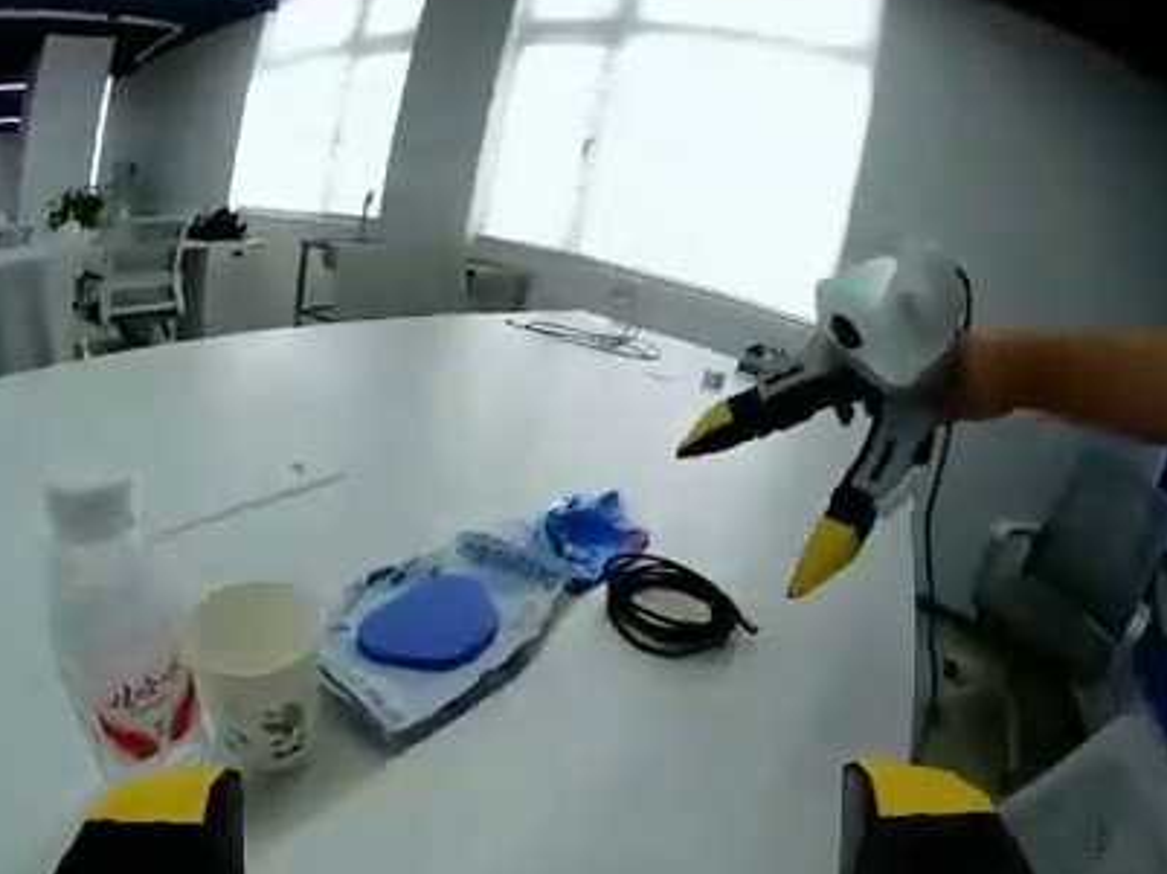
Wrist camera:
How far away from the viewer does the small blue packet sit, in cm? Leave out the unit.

56.2

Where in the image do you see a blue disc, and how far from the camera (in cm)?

(431, 625), 39.7 centimeters

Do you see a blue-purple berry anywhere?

No

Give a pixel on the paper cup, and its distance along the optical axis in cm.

(256, 672), 23.6 centimeters

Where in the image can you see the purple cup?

No purple cup in this image

